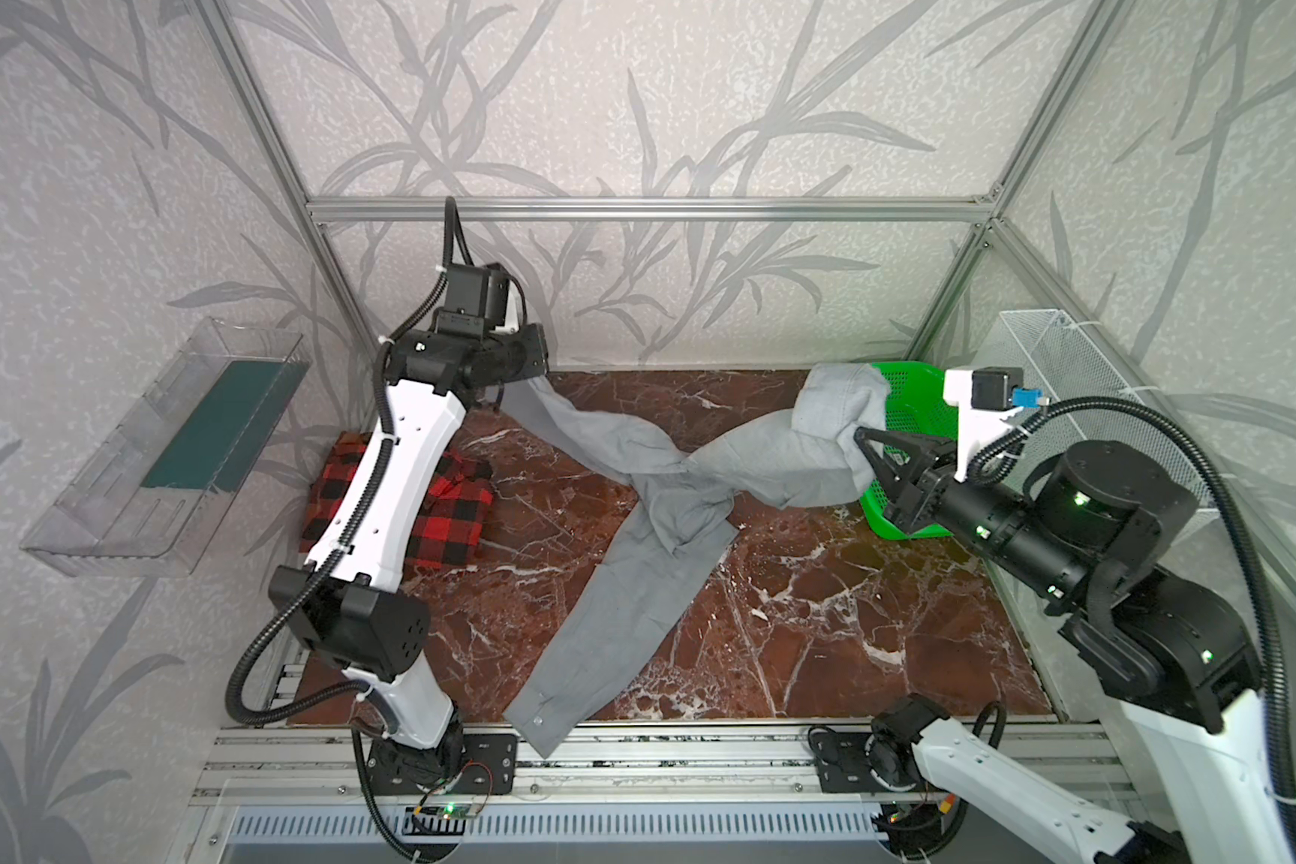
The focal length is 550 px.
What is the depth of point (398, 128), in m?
0.883
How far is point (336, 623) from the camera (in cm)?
47.4
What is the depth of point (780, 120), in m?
0.882
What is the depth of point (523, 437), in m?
1.132
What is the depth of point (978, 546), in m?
0.447
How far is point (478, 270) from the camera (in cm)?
56.2
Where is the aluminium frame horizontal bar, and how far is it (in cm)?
(317, 206), 96.4 cm
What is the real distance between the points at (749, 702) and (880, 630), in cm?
24.9
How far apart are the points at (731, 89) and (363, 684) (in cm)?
92.1
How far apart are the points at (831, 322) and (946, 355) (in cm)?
24.4
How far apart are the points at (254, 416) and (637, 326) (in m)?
0.750
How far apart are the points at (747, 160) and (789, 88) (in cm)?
12.0
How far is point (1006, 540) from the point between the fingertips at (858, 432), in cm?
15.8
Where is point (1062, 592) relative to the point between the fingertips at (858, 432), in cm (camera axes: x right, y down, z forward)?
8.5, 11.3, -14.7
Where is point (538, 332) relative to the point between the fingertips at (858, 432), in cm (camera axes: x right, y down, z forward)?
-33.9, -12.0, 13.7
